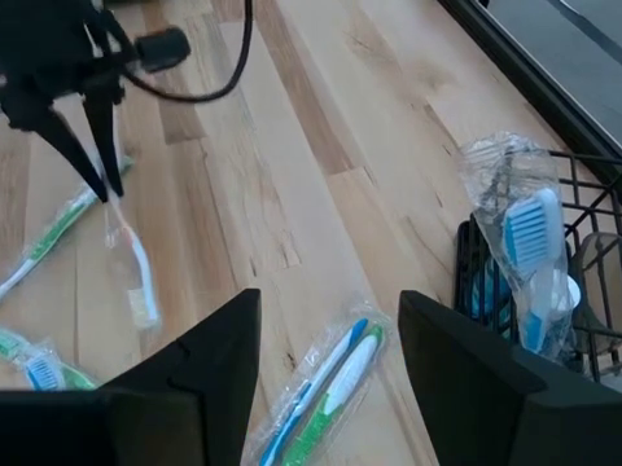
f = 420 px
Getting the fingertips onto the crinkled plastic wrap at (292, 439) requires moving 1 cm to the left, 15 cm down and 10 cm forward.
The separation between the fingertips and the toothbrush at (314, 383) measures 18 cm.
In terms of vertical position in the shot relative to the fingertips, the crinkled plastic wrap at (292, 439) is further down.
